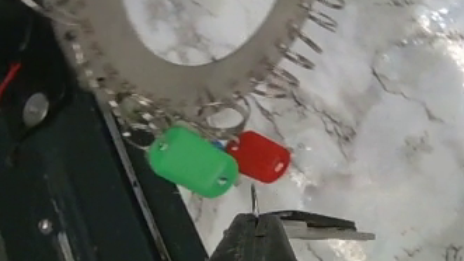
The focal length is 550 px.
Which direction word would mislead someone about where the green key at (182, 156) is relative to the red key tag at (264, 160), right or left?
right
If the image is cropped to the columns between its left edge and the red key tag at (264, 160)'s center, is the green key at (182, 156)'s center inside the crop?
yes
